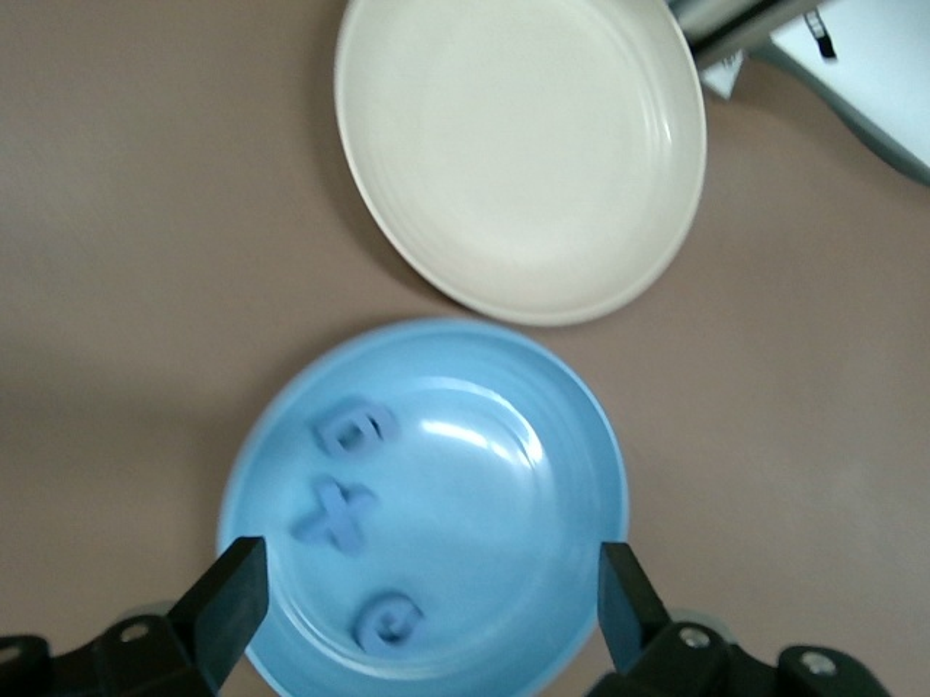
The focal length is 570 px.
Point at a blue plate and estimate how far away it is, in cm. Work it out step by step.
Location: (430, 482)
Edge pixels: (223, 508), (627, 508)
Size in pixels = 627 - 223 = 404 px
Actual size ≈ 19.6 cm
Distance from the camera = focal length * actual size / size in pixels = 570 * 19.6 / 404 = 27.7 cm
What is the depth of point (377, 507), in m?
0.275
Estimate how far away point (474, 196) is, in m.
0.285
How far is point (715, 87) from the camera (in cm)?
33.0
